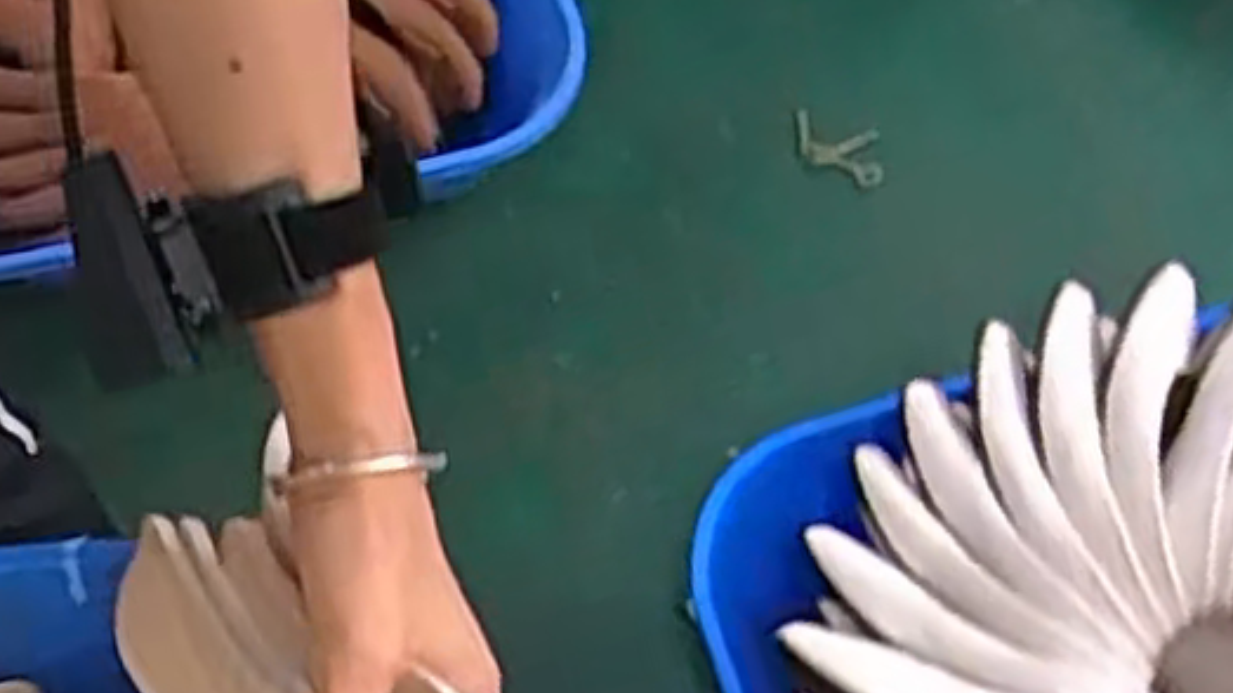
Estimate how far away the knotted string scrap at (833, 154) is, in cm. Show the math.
Edge pixels: (794, 138), (883, 164)
Actual span ≈ 8.8 cm
Span in pixels = √((883 − 794)² + (164 − 138)²) = 93 px
Focal length ≈ 1560 px
Depth = focal length × actual span / span in pixels = 1560 × 8.8 / 93 = 147.6 cm
